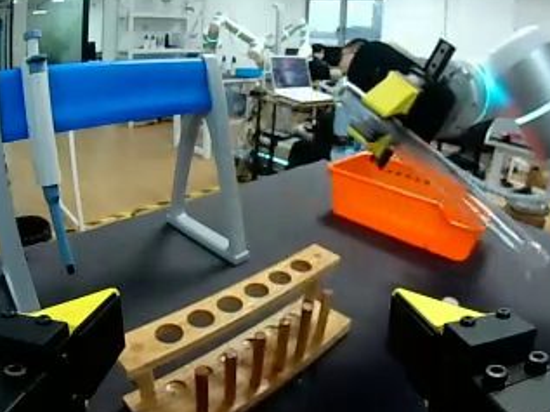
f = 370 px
From the viewpoint of this photo, the spot at pixel (297, 393) is 31 centimetres away.
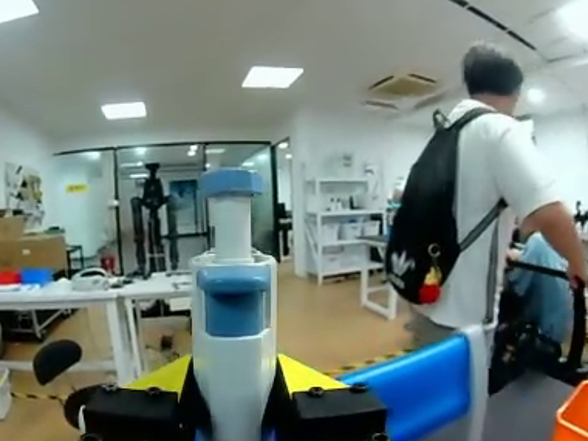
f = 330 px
From the viewpoint of this photo, the spot at pixel (268, 123) is 554 centimetres away.
